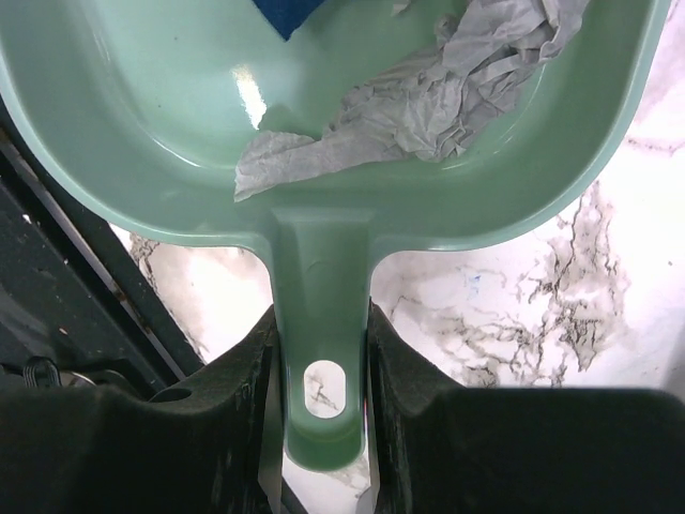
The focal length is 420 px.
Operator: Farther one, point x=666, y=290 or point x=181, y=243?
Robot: point x=666, y=290
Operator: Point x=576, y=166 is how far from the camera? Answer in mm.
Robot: 97
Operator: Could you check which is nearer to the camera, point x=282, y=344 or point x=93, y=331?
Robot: point x=282, y=344
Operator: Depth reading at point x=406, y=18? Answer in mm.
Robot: 114
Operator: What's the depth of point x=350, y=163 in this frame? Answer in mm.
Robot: 122
